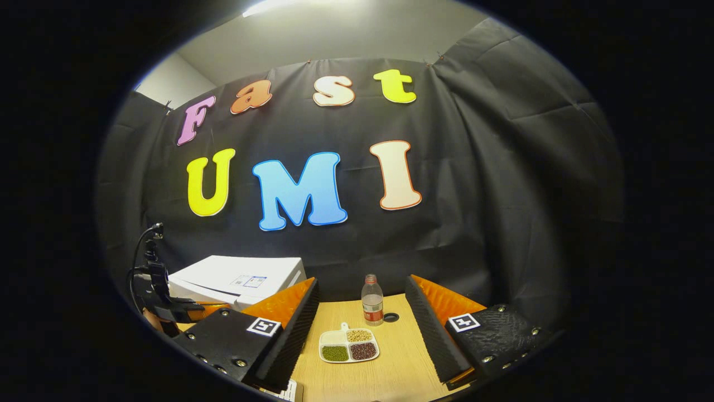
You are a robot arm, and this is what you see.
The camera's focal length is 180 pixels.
How far is the bottle near (x=372, y=300) from the surface at (x=414, y=164) in mm?
582 millimeters

How far is the surface at (x=307, y=118) located from the surface at (x=298, y=172) in mm?
270 millimeters

Estimate the true distance between the surface at (x=288, y=245) and the surface at (x=479, y=170). Answer in mm.
836 millimeters

What's the length of the vector from the surface at (x=281, y=111) to the surface at (x=268, y=154) in mm?
231 millimeters

Determine whether the surface at (x=281, y=111) is positioned farther from the camera than the bottle near (x=372, y=300).
yes

the surface at (x=414, y=164) further than 1000 millimeters from cam
no

